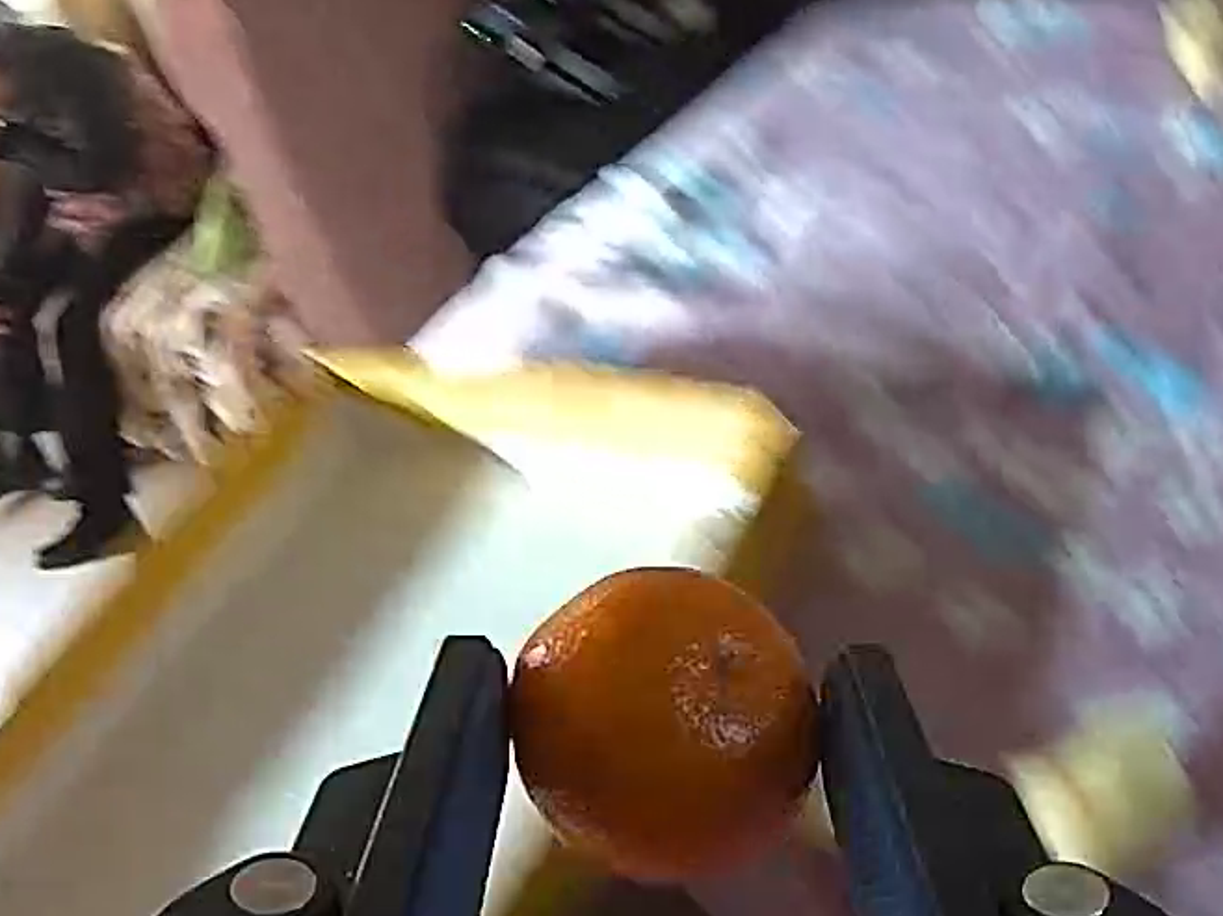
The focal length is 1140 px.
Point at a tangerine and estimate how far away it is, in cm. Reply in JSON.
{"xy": [655, 699], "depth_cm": 10.2}
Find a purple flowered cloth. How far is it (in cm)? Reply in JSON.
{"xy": [1151, 389], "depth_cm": 36.1}
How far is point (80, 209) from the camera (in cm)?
215.5
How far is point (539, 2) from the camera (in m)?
1.526
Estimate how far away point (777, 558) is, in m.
0.355
